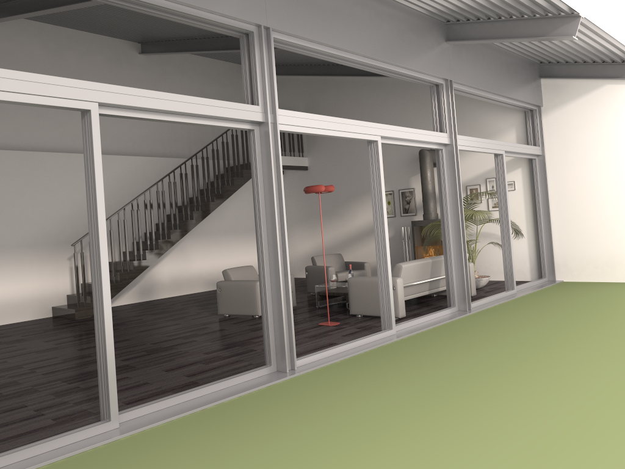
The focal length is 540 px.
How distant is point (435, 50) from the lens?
6921mm

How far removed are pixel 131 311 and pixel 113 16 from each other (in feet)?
17.1

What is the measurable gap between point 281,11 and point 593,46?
5000mm

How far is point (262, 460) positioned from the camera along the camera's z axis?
2987mm

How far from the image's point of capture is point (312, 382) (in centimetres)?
441

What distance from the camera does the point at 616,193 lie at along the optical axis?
876cm

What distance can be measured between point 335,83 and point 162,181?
4.82 m

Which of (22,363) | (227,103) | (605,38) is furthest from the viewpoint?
(605,38)

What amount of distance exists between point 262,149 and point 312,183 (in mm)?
8605

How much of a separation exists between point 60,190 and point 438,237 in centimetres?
701

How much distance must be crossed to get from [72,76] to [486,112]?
27.8 feet

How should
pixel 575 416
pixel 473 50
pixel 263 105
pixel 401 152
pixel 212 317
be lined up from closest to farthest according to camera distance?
pixel 575 416 → pixel 263 105 → pixel 473 50 → pixel 212 317 → pixel 401 152

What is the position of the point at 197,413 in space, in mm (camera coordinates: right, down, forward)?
(-820, 1426, 3855)

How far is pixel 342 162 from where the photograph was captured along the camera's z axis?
12721mm

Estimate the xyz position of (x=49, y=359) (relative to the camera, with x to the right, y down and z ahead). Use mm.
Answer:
(-2954, 1642, 6067)

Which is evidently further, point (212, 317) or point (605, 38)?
point (212, 317)

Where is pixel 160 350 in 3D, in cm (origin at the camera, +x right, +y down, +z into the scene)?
(-171, 155, 611)

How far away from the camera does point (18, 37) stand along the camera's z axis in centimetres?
1066

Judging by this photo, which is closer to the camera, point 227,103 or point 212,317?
point 227,103

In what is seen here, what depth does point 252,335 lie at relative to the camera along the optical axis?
660cm

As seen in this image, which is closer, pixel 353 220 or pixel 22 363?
pixel 22 363

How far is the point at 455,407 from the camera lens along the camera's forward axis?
141 inches

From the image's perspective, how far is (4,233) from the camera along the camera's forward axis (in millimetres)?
9323
